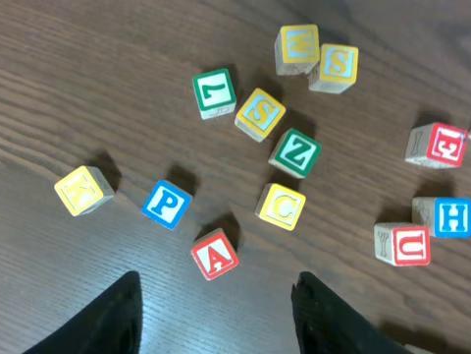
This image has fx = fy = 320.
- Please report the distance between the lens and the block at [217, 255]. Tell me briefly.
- 252 mm or so.
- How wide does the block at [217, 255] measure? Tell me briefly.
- 30 mm, roughly.
